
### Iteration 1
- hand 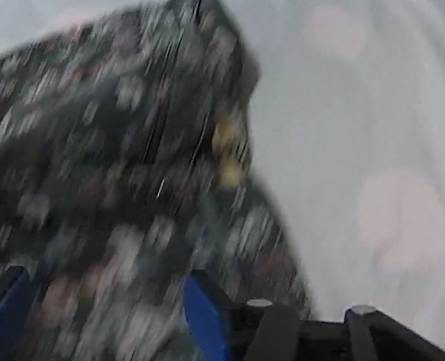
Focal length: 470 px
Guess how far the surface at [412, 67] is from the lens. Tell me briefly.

It's roughly 14.4 inches from the lens.


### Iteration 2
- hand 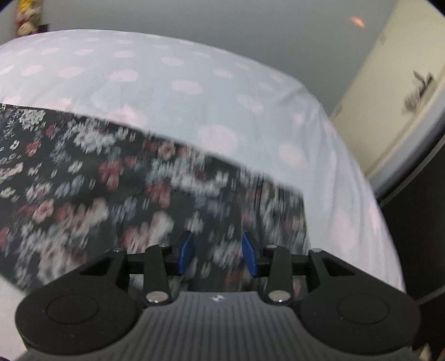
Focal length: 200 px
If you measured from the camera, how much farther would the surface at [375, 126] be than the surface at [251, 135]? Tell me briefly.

The surface at [375, 126] sits 29.7 inches further back.

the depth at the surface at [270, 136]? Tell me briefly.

The depth is 15.0 inches.

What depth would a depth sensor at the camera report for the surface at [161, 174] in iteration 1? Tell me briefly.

Estimated at 11.7 inches.

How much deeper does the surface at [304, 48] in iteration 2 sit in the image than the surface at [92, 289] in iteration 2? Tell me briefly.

That's about 42.6 inches.

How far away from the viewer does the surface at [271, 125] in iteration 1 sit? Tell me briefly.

13.1 inches or so.

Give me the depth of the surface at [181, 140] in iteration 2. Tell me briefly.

11.4 inches from the camera.

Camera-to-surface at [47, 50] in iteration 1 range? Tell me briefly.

Around 14.9 inches.

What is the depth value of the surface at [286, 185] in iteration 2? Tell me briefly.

Depth: 11.9 inches.

